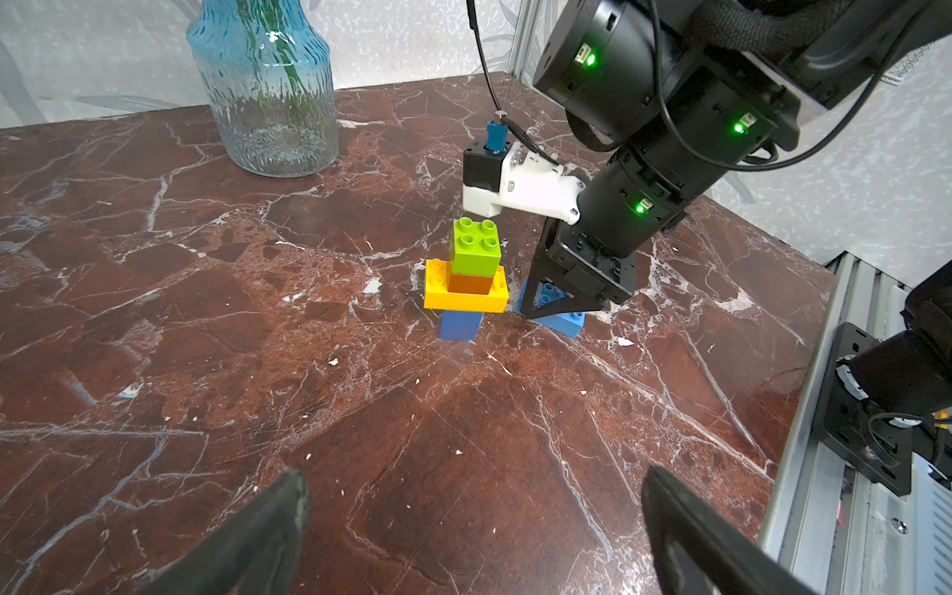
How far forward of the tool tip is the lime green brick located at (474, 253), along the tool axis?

Approx. 15.1 cm.

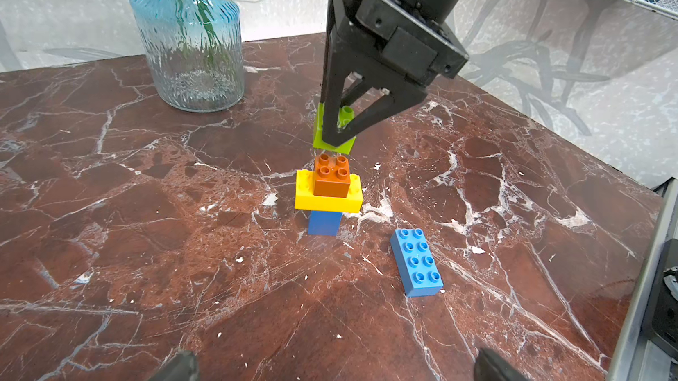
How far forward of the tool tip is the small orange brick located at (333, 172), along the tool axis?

Approx. 17.5 cm.

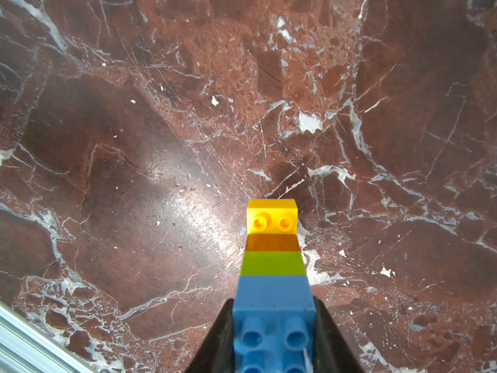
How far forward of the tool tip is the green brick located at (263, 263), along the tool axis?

Approx. 1.7 cm.

